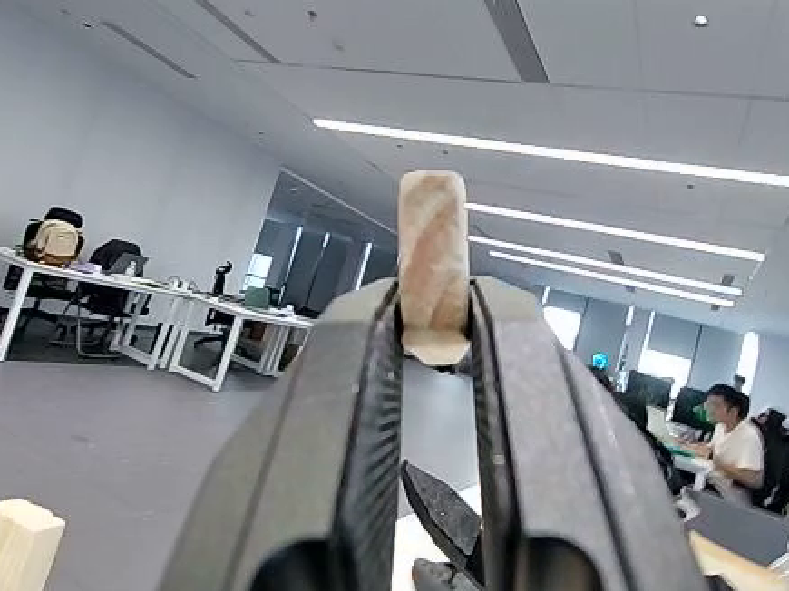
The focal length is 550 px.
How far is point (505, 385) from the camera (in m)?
0.065
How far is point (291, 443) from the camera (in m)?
0.061
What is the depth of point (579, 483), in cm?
5.6
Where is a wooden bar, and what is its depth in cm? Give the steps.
Location: (436, 234)
Opposite edges: (433, 171), (433, 367)
Span in pixels = 367 − 171 = 196 px
Actual span ≈ 3.6 cm
Depth = focal length × actual span ÷ span in pixels = 550 × 3.6 ÷ 196 = 10.1 cm
